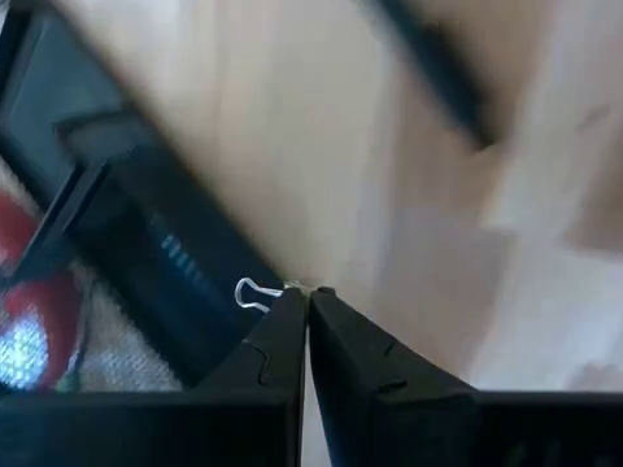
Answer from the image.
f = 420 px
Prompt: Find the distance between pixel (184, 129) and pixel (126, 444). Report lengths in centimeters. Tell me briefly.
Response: Straight-line distance, pixel (184, 129) to pixel (126, 444): 16.6 centimetres.

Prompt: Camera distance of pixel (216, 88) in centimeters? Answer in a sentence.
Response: From where the picture was taken, pixel (216, 88) is about 17.0 centimetres away.

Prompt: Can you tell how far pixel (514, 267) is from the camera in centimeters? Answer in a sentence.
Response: Along the camera's viewing axis, pixel (514, 267) is 15.0 centimetres out.

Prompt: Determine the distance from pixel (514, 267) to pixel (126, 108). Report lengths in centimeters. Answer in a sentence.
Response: The distance from pixel (514, 267) to pixel (126, 108) is 17.6 centimetres.

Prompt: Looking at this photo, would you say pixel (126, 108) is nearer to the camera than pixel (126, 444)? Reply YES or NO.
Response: NO

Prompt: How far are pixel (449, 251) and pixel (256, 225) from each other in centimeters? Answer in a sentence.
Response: The distance separating pixel (449, 251) and pixel (256, 225) is roughly 8.0 centimetres.

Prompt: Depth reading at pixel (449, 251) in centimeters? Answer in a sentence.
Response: Pixel (449, 251) lies at roughly 15.7 centimetres from the camera.

